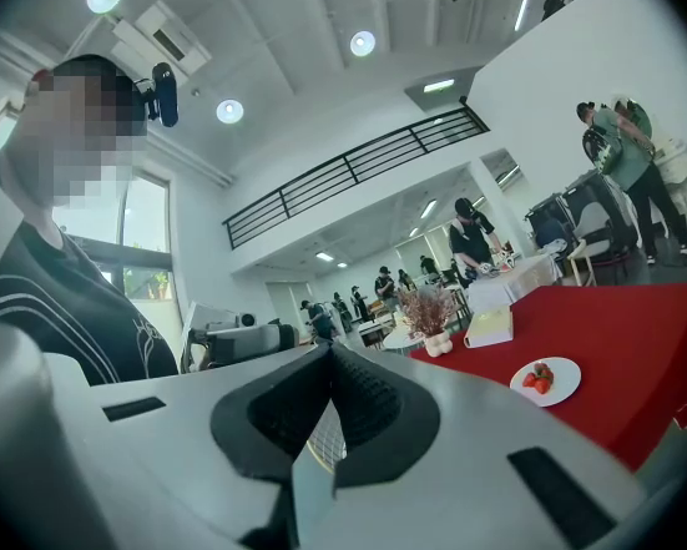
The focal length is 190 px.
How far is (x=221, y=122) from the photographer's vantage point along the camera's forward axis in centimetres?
289.8

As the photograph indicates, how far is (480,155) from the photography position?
2616mm

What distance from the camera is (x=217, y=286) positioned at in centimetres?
310.6

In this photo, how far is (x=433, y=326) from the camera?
62.0cm

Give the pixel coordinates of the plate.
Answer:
[545, 379]

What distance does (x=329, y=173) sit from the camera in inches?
130.71

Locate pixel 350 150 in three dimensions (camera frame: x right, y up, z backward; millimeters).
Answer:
(168, 2411, -3193)

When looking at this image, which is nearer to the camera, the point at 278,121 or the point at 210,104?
the point at 210,104

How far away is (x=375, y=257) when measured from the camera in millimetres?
5768

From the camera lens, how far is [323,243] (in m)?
4.514

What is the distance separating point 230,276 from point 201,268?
709 millimetres

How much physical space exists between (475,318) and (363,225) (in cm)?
386.4

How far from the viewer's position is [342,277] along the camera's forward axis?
5.984m

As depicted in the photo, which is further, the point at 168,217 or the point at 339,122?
the point at 339,122

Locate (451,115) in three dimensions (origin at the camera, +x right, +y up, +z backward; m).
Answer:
(2.367, 3.288, -2.863)

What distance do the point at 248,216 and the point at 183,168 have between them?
5.884 feet

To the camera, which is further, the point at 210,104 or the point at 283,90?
the point at 283,90

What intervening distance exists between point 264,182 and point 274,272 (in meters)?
2.571
